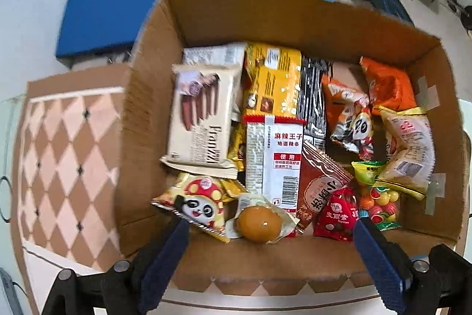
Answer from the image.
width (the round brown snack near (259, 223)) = 45 mm
